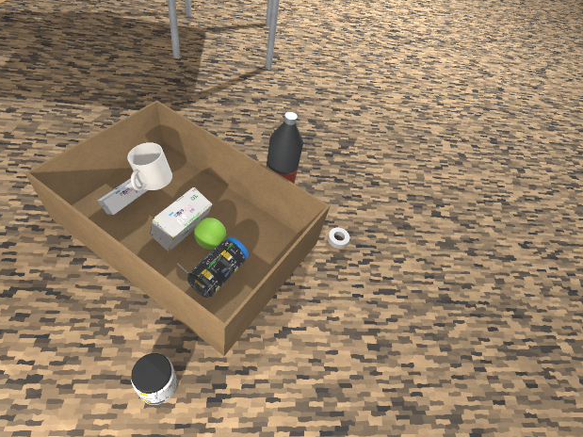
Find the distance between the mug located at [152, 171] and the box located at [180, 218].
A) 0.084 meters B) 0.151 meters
B
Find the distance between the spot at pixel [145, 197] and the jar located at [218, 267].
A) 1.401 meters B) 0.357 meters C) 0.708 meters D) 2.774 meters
B
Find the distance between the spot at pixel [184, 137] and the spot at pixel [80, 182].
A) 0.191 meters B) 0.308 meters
B
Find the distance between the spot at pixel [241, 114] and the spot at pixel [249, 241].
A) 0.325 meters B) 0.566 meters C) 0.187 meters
B
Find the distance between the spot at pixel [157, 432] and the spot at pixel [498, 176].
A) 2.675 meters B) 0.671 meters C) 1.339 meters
C
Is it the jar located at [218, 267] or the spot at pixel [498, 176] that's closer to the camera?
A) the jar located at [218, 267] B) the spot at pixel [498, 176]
A
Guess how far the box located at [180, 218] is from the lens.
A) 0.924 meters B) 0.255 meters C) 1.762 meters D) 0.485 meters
A
